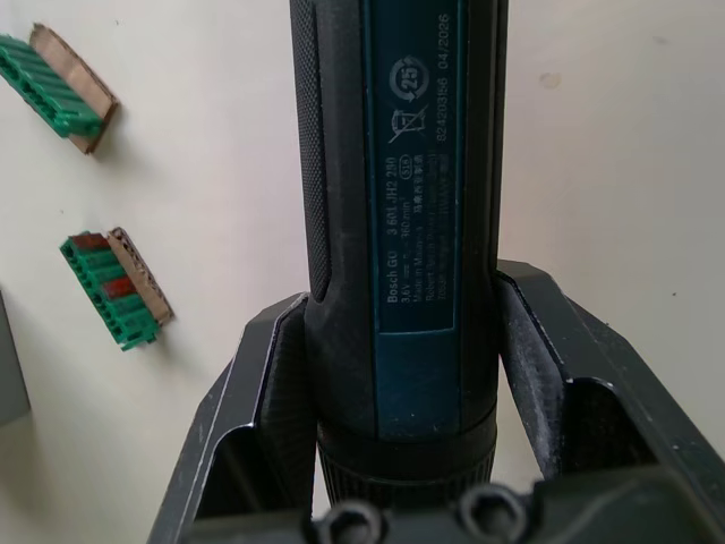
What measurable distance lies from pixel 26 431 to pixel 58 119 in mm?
147

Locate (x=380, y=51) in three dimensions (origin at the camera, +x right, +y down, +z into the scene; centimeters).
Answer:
(0.2, -3.1, 6.1)

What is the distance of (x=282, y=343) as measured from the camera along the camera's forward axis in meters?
0.074

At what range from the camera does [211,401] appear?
0.211ft

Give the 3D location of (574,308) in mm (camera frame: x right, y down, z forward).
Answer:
(33, 6, 69)

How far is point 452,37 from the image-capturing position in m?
0.061

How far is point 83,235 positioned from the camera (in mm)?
155

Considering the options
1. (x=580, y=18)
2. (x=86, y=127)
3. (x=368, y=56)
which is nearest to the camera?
(x=368, y=56)

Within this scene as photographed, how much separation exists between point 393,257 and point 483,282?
17 millimetres

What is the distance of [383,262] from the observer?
0.223ft

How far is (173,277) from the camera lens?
15.7 cm

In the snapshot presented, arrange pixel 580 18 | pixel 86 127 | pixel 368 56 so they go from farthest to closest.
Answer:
pixel 86 127 → pixel 580 18 → pixel 368 56

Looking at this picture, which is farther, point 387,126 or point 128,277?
point 128,277

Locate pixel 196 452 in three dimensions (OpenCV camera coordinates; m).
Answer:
(-0.023, 0.024, 0.059)

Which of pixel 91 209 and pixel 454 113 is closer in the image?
pixel 454 113

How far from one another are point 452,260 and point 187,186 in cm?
11.1

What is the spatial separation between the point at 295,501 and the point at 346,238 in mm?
41

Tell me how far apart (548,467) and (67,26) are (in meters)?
0.193

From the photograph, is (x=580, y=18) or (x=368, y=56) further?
(x=580, y=18)

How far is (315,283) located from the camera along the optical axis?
0.075 m

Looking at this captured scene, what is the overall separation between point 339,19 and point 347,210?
0.026 metres

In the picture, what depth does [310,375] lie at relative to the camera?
82mm

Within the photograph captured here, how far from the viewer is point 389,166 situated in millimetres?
64
